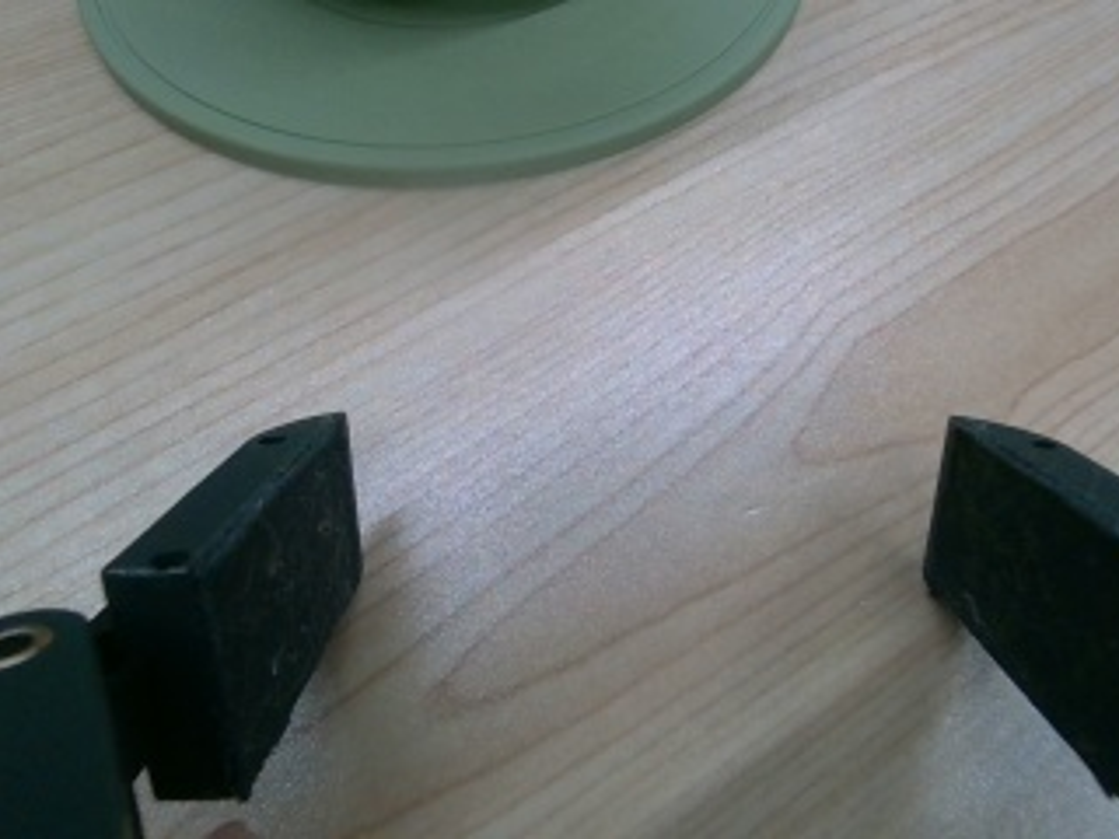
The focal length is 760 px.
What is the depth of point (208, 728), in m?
0.062
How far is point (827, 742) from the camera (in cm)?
9.1
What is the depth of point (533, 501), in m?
0.106
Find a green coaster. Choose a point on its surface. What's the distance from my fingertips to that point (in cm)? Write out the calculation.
Where the fingertips would meet: at (631, 470), depth ≈ 11.4 cm
Green coaster: at (438, 106), depth ≈ 14.1 cm
Ahead = object depth − fingertip depth = 14.1 − 11.4 = 2.7 cm
Right of the fingertips ≈ -3.3 cm
Down from the fingertips ≈ -6.6 cm
Straight-line distance = √(ahead² + right² + down²) = √(2.7² + (-3.3)² + (-6.6)²) = 7.9 cm
